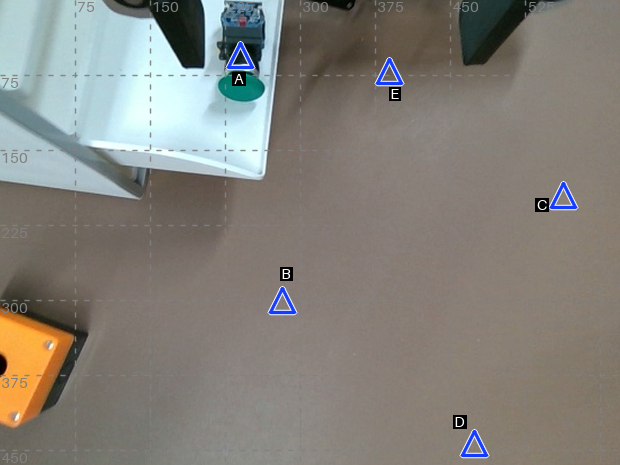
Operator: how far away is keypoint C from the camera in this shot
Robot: Roughly 19.0 inches from the viewpoint.
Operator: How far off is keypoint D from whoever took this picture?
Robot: The camera is 17.1 inches from keypoint D.
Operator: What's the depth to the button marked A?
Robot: That's 13.9 inches.
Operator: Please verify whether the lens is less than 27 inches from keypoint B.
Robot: yes
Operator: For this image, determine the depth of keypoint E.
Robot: The camera is 19.0 inches from keypoint E.
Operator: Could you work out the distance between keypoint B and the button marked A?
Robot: The distance is about 9.1 inches.
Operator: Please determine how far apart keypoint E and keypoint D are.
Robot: Around 15.7 inches, point to point.
